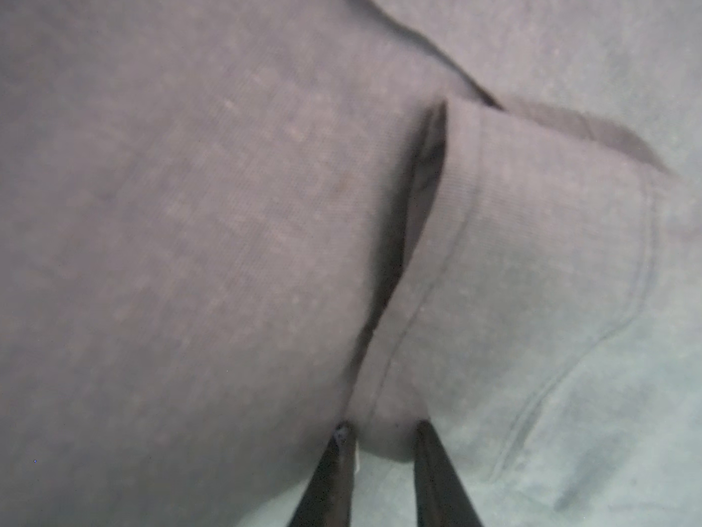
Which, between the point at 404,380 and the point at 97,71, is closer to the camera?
the point at 97,71

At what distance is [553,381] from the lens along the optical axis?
0.094 m

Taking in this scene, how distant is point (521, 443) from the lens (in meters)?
0.100

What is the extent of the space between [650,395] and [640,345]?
0.020m

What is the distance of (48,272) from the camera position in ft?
0.229

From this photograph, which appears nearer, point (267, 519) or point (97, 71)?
point (97, 71)

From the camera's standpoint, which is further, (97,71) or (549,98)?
(549,98)

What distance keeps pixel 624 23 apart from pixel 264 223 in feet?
0.338

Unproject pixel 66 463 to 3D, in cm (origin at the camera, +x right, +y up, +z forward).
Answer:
(-5.8, -3.8, 7.7)

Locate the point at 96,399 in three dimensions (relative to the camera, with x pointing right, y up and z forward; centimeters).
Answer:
(-5.2, -2.6, 7.6)

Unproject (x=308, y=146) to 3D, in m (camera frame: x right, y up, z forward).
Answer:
(-0.008, 0.023, 0.070)

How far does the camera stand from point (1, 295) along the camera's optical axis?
0.228 ft

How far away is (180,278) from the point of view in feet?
0.239

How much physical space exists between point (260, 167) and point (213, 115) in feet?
0.039

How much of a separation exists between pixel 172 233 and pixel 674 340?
134 mm

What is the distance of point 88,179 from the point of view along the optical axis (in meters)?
0.066

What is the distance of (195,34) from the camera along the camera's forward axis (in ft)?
0.202

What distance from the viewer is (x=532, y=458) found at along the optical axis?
102 millimetres

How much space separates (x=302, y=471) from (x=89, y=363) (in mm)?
55

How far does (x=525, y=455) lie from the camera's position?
0.102 m

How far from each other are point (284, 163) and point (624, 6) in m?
0.095
